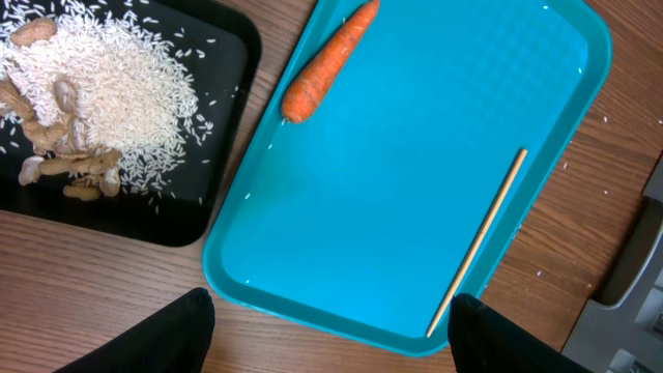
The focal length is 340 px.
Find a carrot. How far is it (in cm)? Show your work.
Position in the image: (312, 84)
Edge pixels: (320, 51), (342, 66)
Span in the image = √((342 - 320)² + (66 - 51)²) = 27 px
Actual span ≈ 2.2 cm
Distance from the camera = focal length · actual span / span in the image = 340 · 2.2 / 27 = 27.7 cm
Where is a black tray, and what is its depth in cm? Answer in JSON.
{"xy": [120, 216], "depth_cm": 28.1}
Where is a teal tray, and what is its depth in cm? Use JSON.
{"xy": [363, 193], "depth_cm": 33.8}
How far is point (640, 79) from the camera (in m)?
0.39
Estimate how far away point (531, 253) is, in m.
0.41
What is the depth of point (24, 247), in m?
0.28
